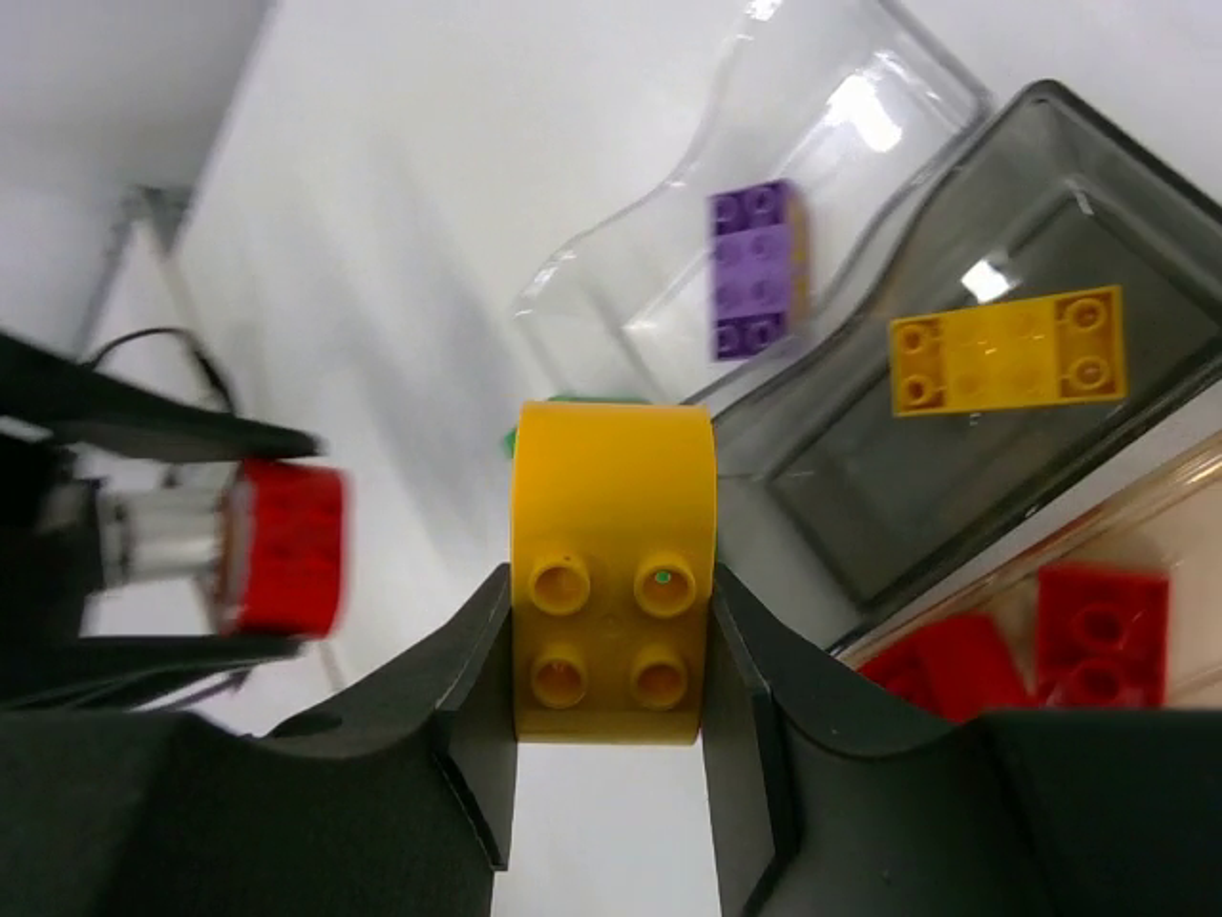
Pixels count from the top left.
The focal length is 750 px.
Operator: How long is the yellow brick from one end to the other?
Robot: 56 mm.
Operator: How far should the jaws open to grab the yellow brick?
Robot: 31 mm.
Operator: Is the smoky grey bin nearer the camera than the yellow brick, or is it the reverse?
Robot: The yellow brick.
Operator: distance the yellow brick at (611, 478) and the smoky grey bin at (841, 501)
Robot: 185 mm.
